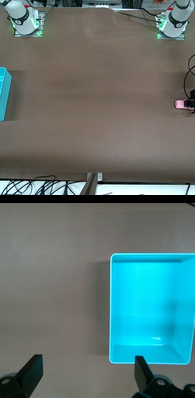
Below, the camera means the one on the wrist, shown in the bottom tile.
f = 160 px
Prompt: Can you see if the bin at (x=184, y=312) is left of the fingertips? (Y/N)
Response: N

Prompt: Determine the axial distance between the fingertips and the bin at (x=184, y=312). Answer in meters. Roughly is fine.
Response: The approach-axis offset between the TCP and the bin at (x=184, y=312) is 0.28 meters.

